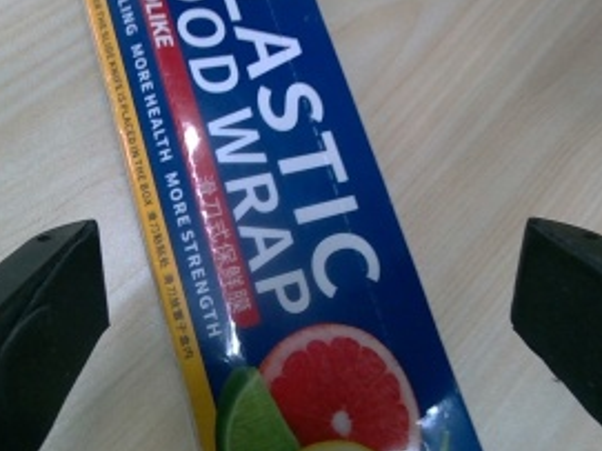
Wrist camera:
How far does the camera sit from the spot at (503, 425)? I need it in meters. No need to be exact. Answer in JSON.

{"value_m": 0.15}

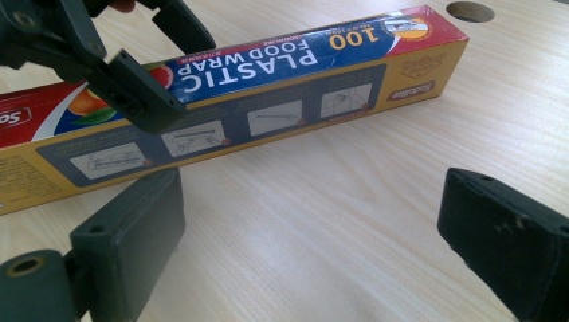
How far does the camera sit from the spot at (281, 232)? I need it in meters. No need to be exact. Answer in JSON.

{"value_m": 0.17}

